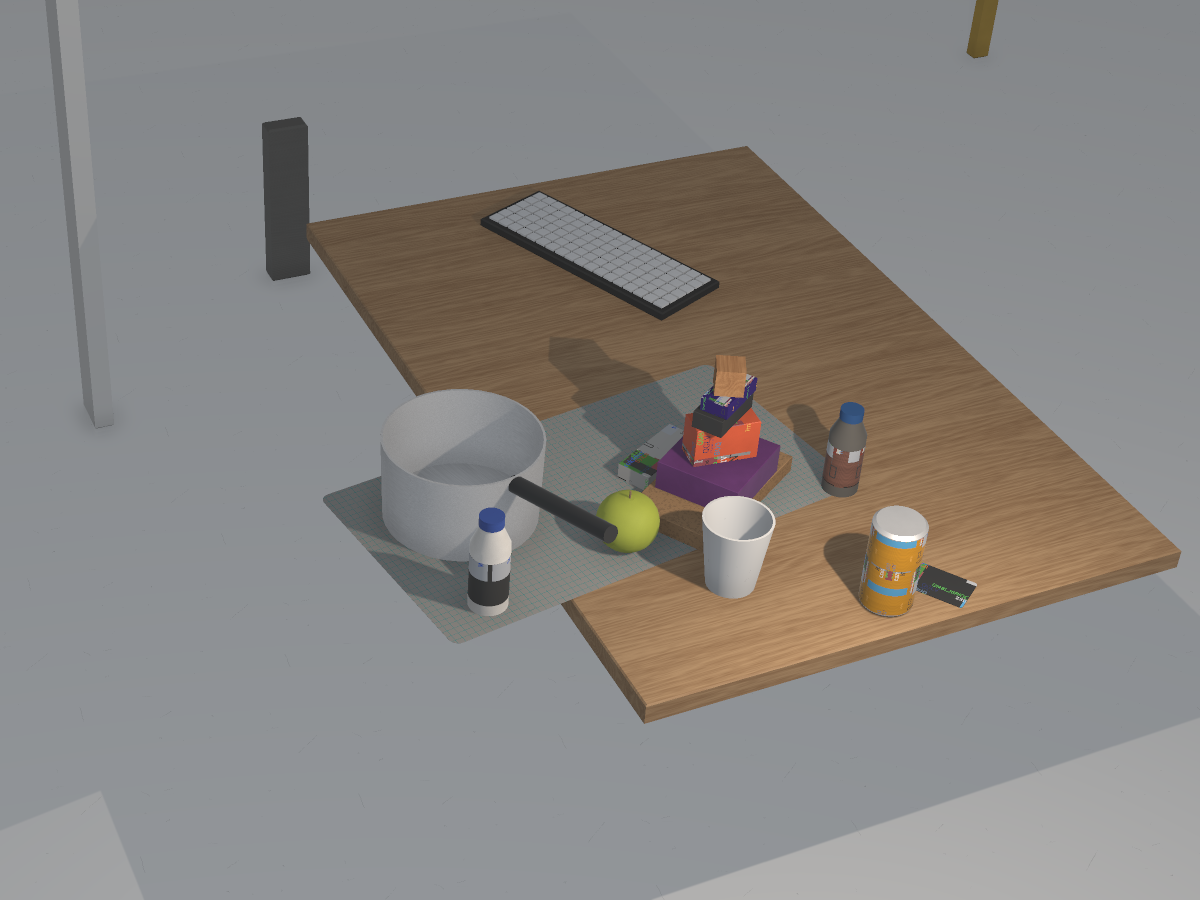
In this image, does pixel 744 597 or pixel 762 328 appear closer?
pixel 744 597

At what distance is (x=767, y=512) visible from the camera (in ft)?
8.088

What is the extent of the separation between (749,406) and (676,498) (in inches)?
5.74

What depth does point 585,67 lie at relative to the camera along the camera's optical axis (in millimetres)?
5264

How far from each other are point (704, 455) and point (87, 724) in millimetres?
1247

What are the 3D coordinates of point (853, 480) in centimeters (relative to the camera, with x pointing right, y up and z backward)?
(32.2, -3.9, -264.4)

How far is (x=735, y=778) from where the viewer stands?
3.280m

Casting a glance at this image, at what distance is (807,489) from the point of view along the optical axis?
2.664m

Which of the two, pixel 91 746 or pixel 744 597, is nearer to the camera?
pixel 744 597

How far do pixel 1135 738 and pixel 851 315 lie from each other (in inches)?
36.89

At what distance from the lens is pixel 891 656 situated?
3539 millimetres

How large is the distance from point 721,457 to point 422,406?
0.376m

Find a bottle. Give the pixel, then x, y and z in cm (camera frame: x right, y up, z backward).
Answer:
[845,452], at (30.8, -0.3, -261.4)

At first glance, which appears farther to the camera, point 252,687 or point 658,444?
point 252,687

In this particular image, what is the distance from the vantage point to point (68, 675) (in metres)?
3.364

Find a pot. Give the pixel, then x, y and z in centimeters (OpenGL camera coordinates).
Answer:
(467, 455), at (-16.8, -0.7, -264.5)

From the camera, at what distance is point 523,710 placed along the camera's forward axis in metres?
3.371

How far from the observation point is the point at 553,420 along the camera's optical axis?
2748 mm

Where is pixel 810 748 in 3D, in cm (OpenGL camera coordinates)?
(33.8, -47.9, -334.6)
